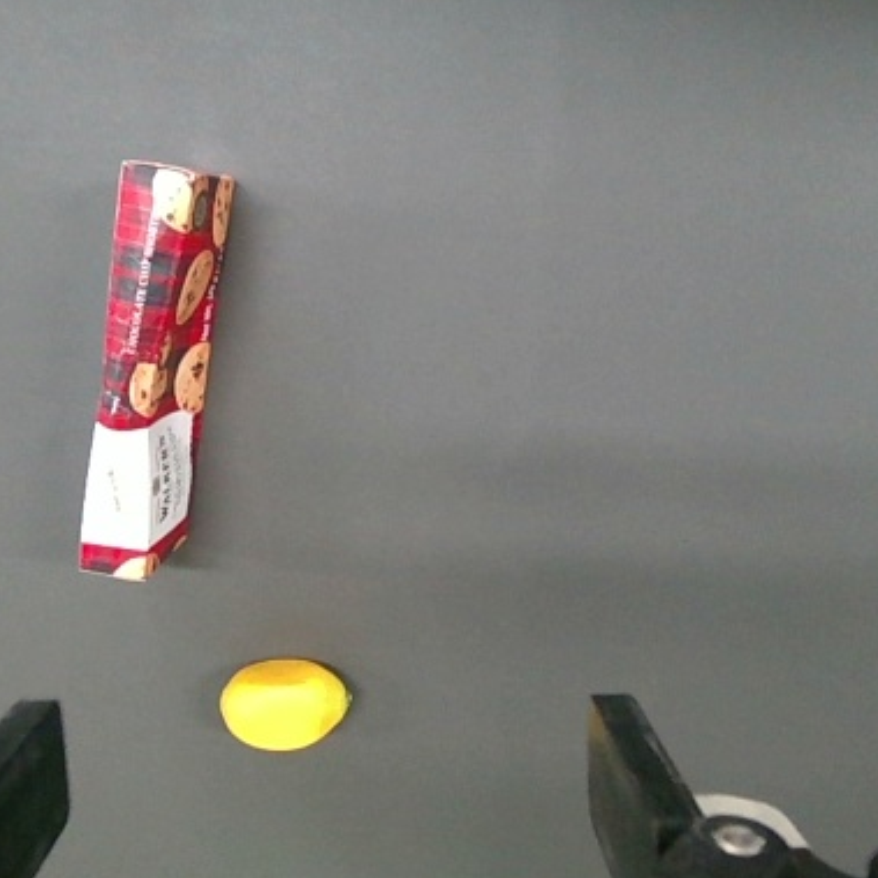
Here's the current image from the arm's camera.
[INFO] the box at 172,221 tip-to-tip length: 9.0 inches
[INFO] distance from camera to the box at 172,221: 18.4 inches
